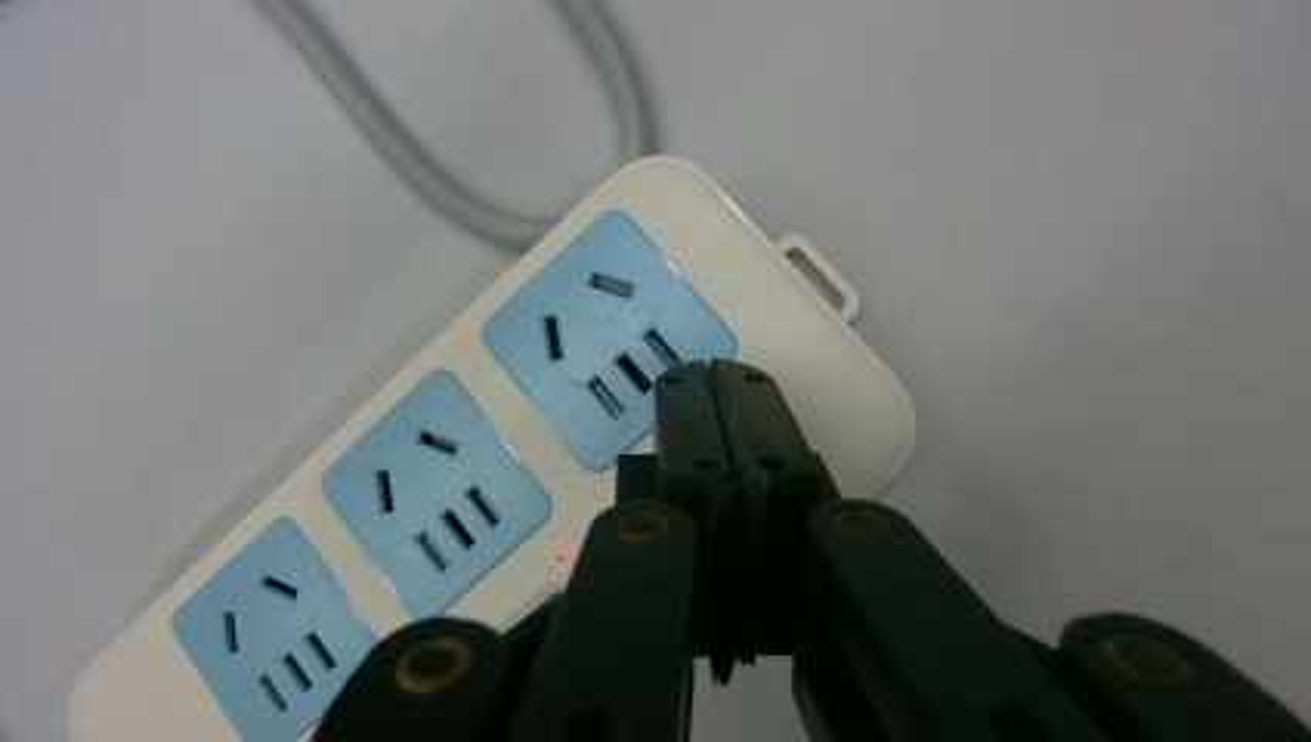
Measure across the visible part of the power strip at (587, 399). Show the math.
True size: about 14.1 cm
Edge pixels: (190, 569), (850, 287)
Apparent size = sqrt((850 - 190)^2 + (569 - 287)^2) = 718 px
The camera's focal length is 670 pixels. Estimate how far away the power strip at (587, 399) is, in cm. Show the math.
Distance from the camera = focal length * true size / apparent size = 670 * 14.1 / 718 = 13.2 cm
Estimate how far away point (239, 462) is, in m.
0.163
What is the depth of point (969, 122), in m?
0.137
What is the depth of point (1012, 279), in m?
0.134
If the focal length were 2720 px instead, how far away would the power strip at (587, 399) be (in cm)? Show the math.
Distance from the camera = focal length * true size / apparent size = 2720 * 14.1 / 718 = 53.4 cm
